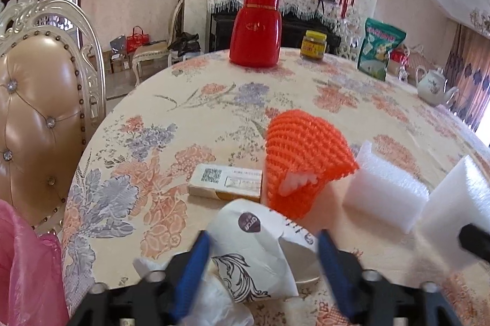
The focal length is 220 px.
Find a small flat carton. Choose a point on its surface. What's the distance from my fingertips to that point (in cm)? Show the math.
Where the fingertips would meet: pixel (263, 237), depth ≈ 13.1 cm
Small flat carton: pixel (227, 182), depth ≈ 19.0 cm
Forward = object depth - fingertip depth = 19.0 - 13.1 = 5.9 cm
Right of the fingertips ≈ -3.2 cm
Down from the fingertips ≈ -3.4 cm
Total distance = √(forward² + right² + down²) = √(5.9² + (-3.2)² + (-3.4)²) = 7.5 cm
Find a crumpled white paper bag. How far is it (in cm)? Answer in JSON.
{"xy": [258, 259], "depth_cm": 11.4}
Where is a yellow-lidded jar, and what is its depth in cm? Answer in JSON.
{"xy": [313, 44], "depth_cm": 62.0}
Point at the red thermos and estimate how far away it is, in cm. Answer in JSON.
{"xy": [256, 29], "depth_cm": 43.5}
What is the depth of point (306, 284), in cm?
14.9
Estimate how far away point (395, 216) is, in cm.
18.4
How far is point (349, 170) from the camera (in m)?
0.14
